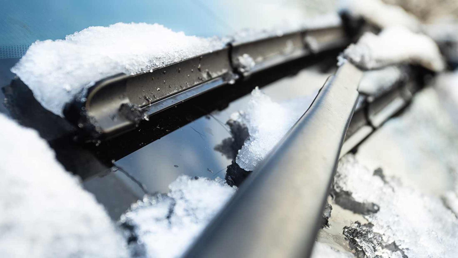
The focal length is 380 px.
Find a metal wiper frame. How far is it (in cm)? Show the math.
Position in the image: (187, 80)
Edges: (68, 119), (343, 28)
Size in pixels = √((343 − 68)² + (119 − 28)²) = 290 px
Actual size ≈ 14.7 cm
Depth = focal length × actual size ÷ size in pixels = 380 × 14.7 ÷ 290 = 19.3 cm
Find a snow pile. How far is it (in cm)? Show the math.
Position in the image: (102, 58)
Edges: (16, 74), (218, 39)
Size in pixels = √((218 − 16)² + (74 − 39)²) = 205 px
Actual size ≈ 9.2 cm
Depth = focal length × actual size ÷ size in pixels = 380 × 9.2 ÷ 205 = 17.1 cm
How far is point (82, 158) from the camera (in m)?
0.14
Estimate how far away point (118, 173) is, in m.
0.15
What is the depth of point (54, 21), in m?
0.19
